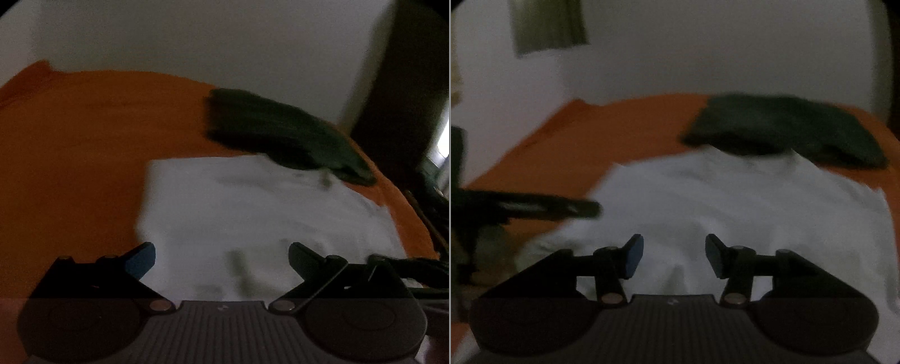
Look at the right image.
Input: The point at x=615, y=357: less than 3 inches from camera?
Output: yep
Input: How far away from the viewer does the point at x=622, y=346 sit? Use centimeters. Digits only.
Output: 3.8
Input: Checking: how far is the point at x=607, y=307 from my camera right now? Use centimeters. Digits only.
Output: 5.3
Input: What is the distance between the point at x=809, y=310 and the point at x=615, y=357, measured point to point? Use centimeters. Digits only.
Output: 5.3
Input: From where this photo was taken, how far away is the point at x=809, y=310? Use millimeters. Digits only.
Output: 45
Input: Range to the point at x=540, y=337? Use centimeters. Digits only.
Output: 3.4
